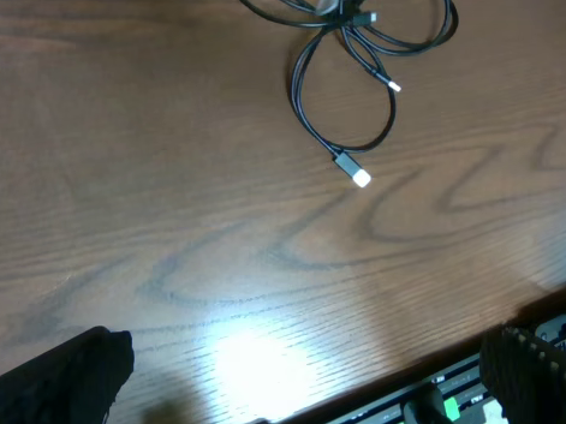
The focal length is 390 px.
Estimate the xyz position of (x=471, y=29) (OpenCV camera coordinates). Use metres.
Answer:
(0.213, -0.206, 0.424)

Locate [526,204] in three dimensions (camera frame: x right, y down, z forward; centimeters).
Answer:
(29.0, -0.9, 44.2)

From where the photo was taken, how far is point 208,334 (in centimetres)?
36.3

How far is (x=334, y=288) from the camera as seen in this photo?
0.389 metres

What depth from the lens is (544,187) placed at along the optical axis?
44.9cm

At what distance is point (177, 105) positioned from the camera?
0.355 metres

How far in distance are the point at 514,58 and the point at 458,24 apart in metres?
0.084

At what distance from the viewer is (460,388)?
1.318 feet

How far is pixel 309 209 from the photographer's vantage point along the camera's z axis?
383 millimetres

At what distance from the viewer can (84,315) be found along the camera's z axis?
340mm

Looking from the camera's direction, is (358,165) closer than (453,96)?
Yes

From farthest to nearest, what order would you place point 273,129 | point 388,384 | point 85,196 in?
point 388,384 > point 273,129 > point 85,196

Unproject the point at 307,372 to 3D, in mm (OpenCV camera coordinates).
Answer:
(24, 159, 384)

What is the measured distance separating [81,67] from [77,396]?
325mm

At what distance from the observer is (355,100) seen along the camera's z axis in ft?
1.288

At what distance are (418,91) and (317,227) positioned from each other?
0.183 metres

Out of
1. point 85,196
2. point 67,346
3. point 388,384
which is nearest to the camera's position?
point 67,346

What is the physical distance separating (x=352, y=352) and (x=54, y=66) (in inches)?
14.76

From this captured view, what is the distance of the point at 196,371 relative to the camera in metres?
0.361

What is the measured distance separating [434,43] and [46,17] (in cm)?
36.5

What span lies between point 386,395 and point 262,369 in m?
0.128

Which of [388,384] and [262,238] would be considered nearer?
[262,238]

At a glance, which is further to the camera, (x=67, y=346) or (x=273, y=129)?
(x=273, y=129)
